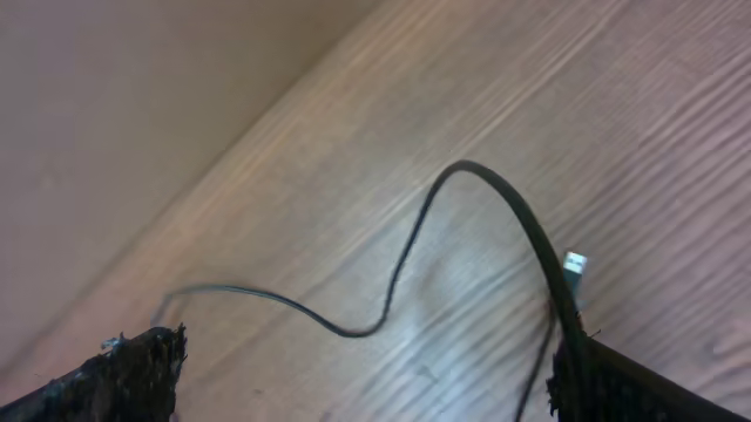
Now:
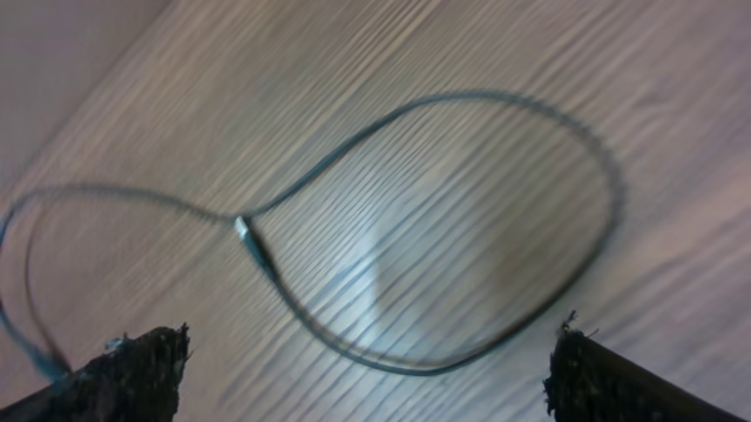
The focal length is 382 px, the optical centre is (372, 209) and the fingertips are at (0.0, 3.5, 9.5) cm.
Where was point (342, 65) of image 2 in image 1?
[485, 101]
